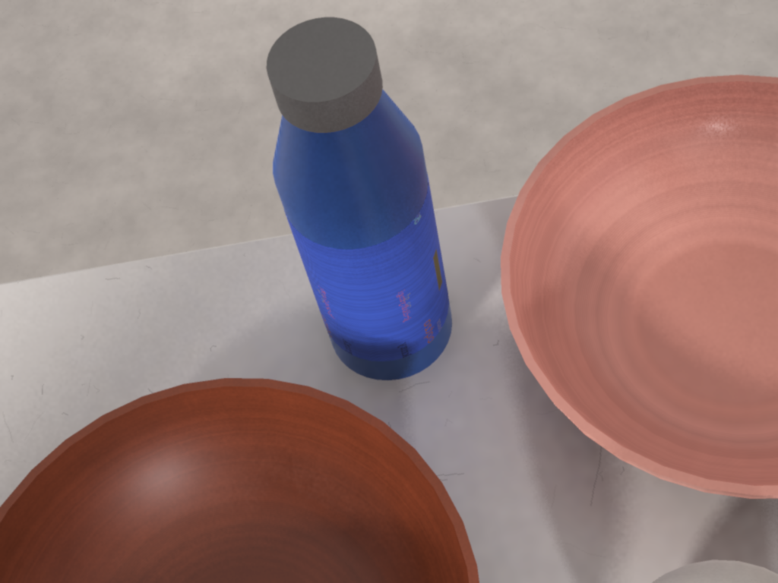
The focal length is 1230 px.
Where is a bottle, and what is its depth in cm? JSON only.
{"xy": [358, 201], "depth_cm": 35.2}
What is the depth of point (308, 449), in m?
0.40
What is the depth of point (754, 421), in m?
0.41
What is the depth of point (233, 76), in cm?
152.1
